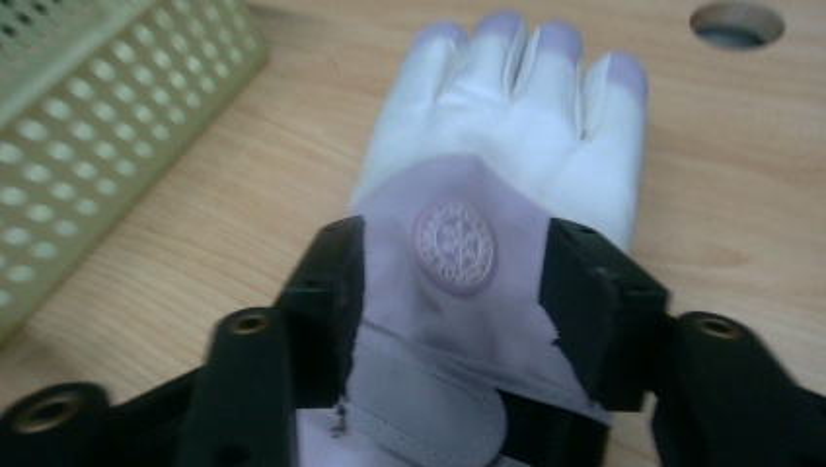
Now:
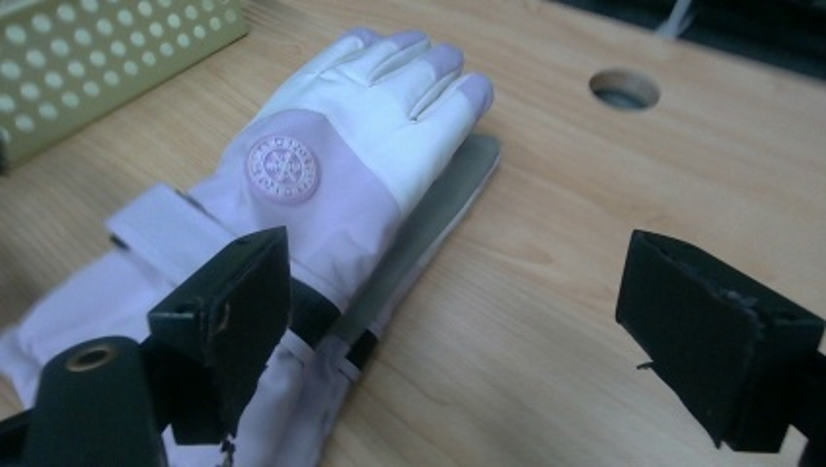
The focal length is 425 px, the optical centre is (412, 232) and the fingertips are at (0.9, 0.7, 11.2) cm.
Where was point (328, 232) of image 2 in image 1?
[533, 315]
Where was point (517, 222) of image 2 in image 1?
[682, 220]
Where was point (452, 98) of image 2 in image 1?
[611, 95]
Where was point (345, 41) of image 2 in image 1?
[435, 46]
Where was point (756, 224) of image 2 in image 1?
out of view
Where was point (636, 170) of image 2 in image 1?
[796, 121]
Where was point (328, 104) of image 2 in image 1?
[472, 140]
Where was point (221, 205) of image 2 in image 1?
[390, 308]
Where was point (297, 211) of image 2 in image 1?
[486, 296]
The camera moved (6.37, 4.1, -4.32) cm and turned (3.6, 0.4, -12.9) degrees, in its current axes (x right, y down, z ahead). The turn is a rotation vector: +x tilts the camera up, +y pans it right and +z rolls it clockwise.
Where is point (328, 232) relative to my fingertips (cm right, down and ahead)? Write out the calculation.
Match in image 1: (533, 315)
Lens distortion: small
With the camera's turn undone = (533, 315) rotated by (-3.6, -0.4, 12.9) degrees = (507, 368)
Disparity in x = 507 − 328 = 179 px
Pixels from centre = 507 − 412 = 95 px
Depth = (focal length × move right − pixels from centre × move ahead) ÷ disparity = (425 × 6.37 − 95 × (-4.32)) ÷ 179 = (2707.25 − (-410.4)) ÷ 179 = 3117.65 ÷ 179 = 17.4 cm
Right of the camera = (x − centre x) × depth ÷ focal length = (328 − 412) × 17.4 ÷ 425 = -3.4 cm
Down from the camera = (y − centre y) × depth ÷ focal length = (232 − 232) × 17.4 ÷ 425 = 0.0 cm
Offset = (right, down, depth) − fingertips = (-3.4, 0.0, 17.4) − (0.9, 0.7, 11.2) = (-4.3, -0.7, 6.2) cm
If I closed now, would that point be between the fingertips? no
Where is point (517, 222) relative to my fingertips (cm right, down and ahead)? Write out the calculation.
Match in image 1: (682, 220)
Lens distortion: small
With the camera's turn undone = (682, 220) rotated by (-3.6, -0.4, 12.9) degrees = (672, 307)
Disparity in x = 672 − 517 = 155 px
Pixels from centre = 672 − 412 = 260 px
Depth = (focal length × move right − pixels from centre × move ahead) ÷ disparity = (425 × 6.37 − 260 × (-4.32)) ÷ 155 = (2707.25 − (-1123.2)) ÷ 155 = 3830.45 ÷ 155 = 24.7 cm
Right of the camera = (x − centre x) × depth ÷ focal length = (517 − 412) × 24.7 ÷ 425 = 6.1 cm
Down from the camera = (y − centre y) × depth ÷ focal length = (222 − 232) × 24.7 ÷ 425 = -0.6 cm
Offset = (right, down, depth) − fingertips = (6.1, -0.6, 24.7) − (0.9, 0.7, 11.2) = (5.2, -1.3, 13.5) cm
If I closed now, would that point be between the fingertips? no
